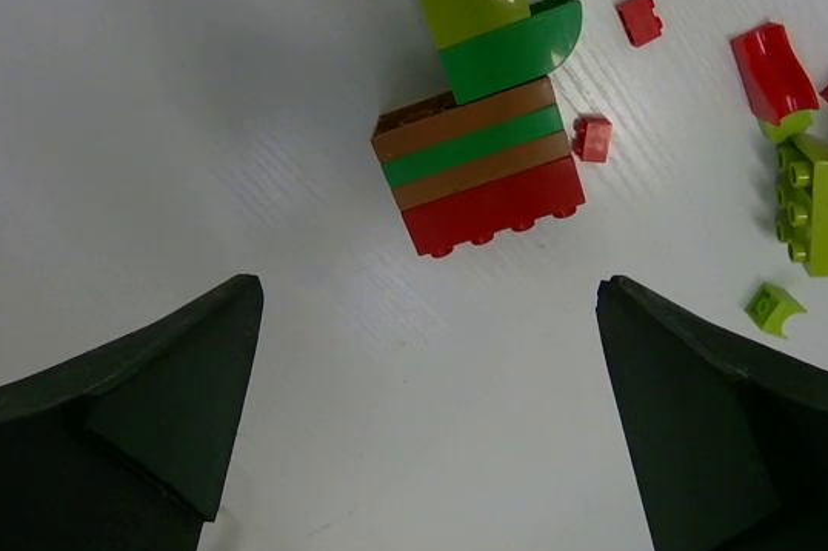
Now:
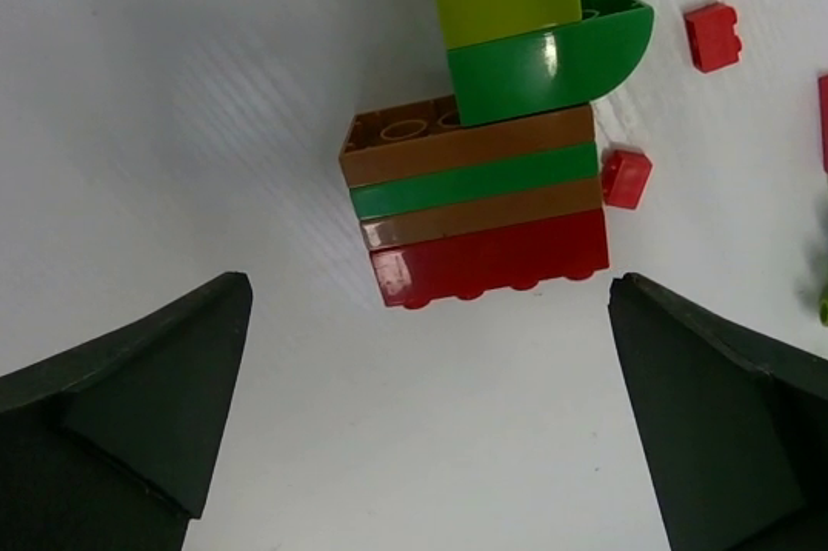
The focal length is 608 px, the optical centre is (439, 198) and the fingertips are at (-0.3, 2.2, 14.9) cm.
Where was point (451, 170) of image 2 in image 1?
[453, 139]
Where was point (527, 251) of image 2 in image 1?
[520, 197]
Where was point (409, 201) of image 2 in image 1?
[424, 168]
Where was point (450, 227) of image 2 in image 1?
[458, 184]
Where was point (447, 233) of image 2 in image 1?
[457, 189]
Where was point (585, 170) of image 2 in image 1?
[553, 126]
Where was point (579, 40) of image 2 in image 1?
[530, 31]
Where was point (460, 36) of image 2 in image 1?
[446, 38]
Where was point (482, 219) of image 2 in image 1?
[482, 175]
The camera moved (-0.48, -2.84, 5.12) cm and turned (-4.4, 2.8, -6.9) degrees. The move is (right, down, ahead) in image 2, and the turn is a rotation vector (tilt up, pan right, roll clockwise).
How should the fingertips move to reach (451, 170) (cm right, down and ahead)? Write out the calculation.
Same point in image 1: (453, 139)
Lens distortion: small
Corrected for the turn = (453, 139) rotated by (4.4, -2.8, 6.9) degrees = (433, 92)
Shift in y = 92 − 170 = -78 px
Pixels from centre = 92 − 198 = -106 px
Depth = (focal length × move down − pixels from centre × move ahead) ÷ shift = (608 × (-2.84) − (-106) × 5.12) ÷ (-78) = (-1726.72 − (-542.72)) ÷ (-78) = -1184 ÷ (-78) = 15.2 cm
Right of the camera = (x − centre x) × depth ÷ focal length = (451 − 439) × 15.2 ÷ 608 = 0.3 cm
Down from the camera = (y − centre y) × depth ÷ focal length = (170 − 198) × 15.2 ÷ 608 = -0.7 cm
From the fingertips = (right, down, depth) − fingertips = (0.3, -0.7, 15.2) − (-0.3, 2.2, 14.9) = (0.6, -2.9, 0.3) cm
Between the fingers? no
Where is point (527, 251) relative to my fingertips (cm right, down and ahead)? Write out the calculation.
Same point in image 1: (520, 197)
Lens distortion: small
Corrected for the turn = (520, 197) rotated by (4.4, -2.8, 6.9) degrees = (492, 158)
Shift in y = 158 − 251 = -93 px
Pixels from centre = 158 − 198 = -40 px
Depth = (focal length × move down − pixels from centre × move ahead) ÷ shift = (608 × (-2.84) − (-40) × 5.12) ÷ (-93) = (-1726.72 − (-204.8)) ÷ (-93) = -1521.92 ÷ (-93) = 16.4 cm
Right of the camera = (x − centre x) × depth ÷ focal length = (527 − 439) × 16.4 ÷ 608 = 2.4 cm
Down from the camera = (y − centre y) × depth ÷ focal length = (251 − 198) × 16.4 ÷ 608 = 1.4 cm
From the fingertips = (right, down, depth) − fingertips = (2.4, 1.4, 16.4) − (-0.3, 2.2, 14.9) = (2.7, -0.8, 1.5) cm
Between the fingers? maybe
